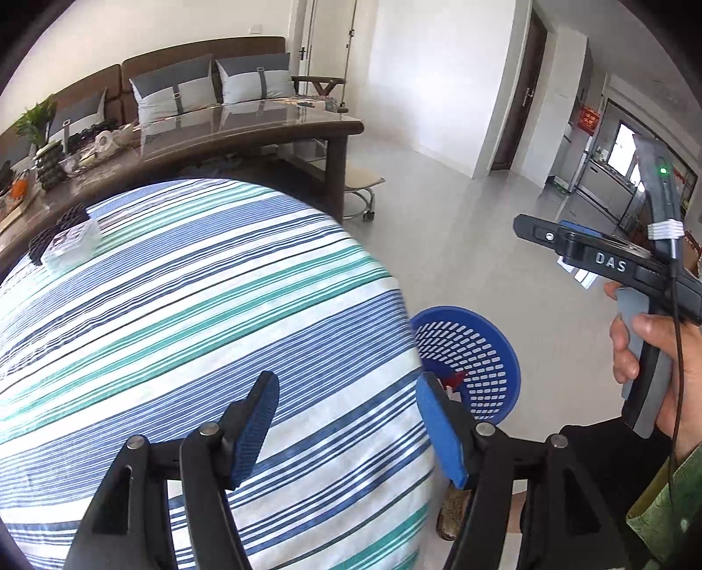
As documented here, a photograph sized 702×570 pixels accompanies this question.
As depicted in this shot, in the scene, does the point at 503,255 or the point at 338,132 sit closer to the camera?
the point at 338,132

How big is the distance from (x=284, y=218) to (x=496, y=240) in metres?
1.299

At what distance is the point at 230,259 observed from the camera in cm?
23.0

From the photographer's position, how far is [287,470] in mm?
122

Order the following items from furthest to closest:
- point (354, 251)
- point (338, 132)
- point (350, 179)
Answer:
point (350, 179) > point (338, 132) > point (354, 251)

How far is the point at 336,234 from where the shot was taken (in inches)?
10.65

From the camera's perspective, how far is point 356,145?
2.012 meters

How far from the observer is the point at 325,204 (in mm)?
775

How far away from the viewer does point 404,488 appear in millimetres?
120

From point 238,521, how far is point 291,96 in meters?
2.143

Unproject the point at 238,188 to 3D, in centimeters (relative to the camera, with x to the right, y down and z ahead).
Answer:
(-15.2, -16.0, 33.3)

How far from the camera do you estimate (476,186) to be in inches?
69.43

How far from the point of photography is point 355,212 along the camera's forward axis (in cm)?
114.5

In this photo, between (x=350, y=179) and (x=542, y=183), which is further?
(x=542, y=183)

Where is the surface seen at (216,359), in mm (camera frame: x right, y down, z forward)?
(-86, 38, 163)

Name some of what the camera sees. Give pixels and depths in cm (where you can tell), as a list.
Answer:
- basket [478, 350]: 53.0 cm
- clear plastic packet [72, 243]

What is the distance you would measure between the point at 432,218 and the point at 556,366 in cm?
90.3

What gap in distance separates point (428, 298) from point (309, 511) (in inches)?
32.74
